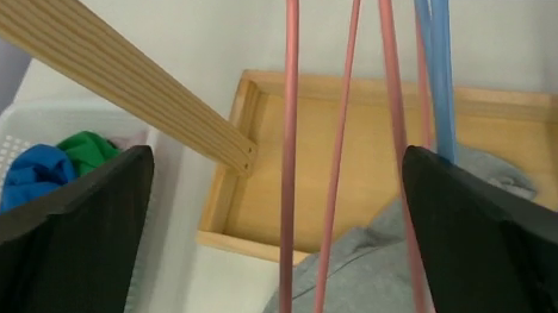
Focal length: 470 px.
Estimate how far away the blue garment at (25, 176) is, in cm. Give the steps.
True span ≈ 8.1 cm
Edges: (3, 188), (66, 156)
Span in the image = √((66 − 3)² + (188 − 156)²) = 71 px
Depth = focal length × true span ÷ span in the image = 470 × 8.1 ÷ 71 = 53.6 cm
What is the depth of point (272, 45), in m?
0.712
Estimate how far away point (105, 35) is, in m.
0.337
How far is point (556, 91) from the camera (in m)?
0.571
